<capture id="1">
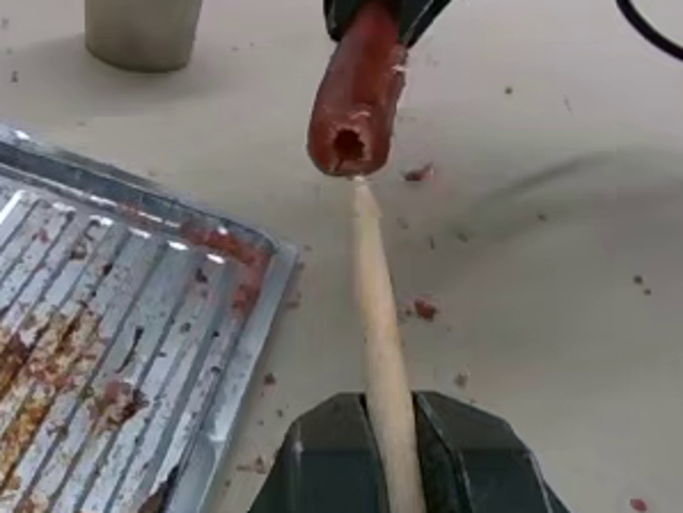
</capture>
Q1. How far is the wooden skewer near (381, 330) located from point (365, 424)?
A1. ~0.033 m

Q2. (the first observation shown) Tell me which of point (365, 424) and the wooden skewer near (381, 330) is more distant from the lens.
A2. the wooden skewer near (381, 330)

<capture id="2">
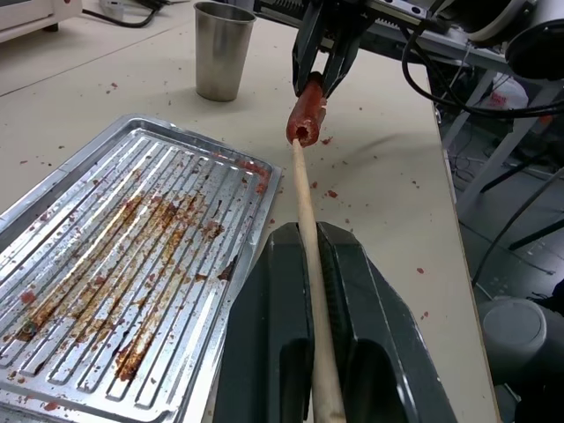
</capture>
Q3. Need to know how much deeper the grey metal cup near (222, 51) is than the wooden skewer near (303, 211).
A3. ~0.255 m

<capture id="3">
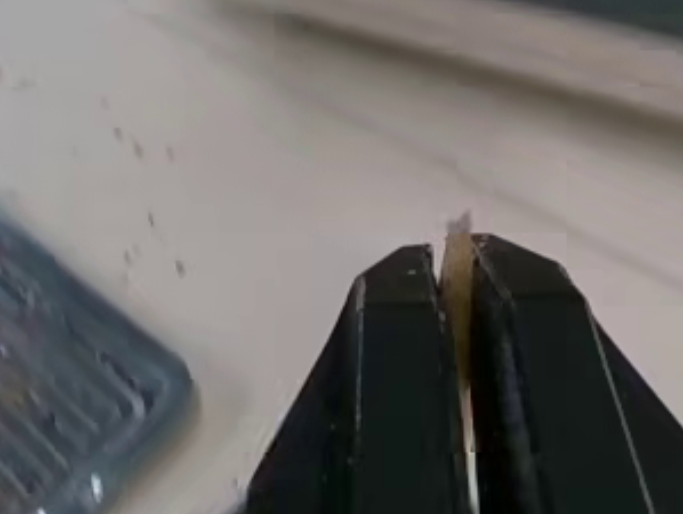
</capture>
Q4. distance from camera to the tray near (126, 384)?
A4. ~0.283 m

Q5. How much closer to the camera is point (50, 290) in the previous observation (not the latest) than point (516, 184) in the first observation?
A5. 0.228 m

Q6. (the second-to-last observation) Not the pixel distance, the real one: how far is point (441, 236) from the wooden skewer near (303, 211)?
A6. ~0.232 m

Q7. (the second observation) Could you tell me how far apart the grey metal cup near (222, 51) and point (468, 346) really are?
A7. ~0.344 m

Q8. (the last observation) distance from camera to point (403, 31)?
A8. ~0.340 m

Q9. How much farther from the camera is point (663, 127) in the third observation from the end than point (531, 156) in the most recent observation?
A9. 0.185 m

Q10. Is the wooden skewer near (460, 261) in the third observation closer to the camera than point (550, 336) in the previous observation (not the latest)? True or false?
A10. true

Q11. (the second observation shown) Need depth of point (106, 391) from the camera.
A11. ~0.155 m

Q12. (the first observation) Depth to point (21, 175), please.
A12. ~0.318 m

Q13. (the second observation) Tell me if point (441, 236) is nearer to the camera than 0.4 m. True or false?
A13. true

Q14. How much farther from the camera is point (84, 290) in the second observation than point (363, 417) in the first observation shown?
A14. 0.098 m

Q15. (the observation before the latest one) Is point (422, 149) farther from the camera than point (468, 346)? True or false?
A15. true

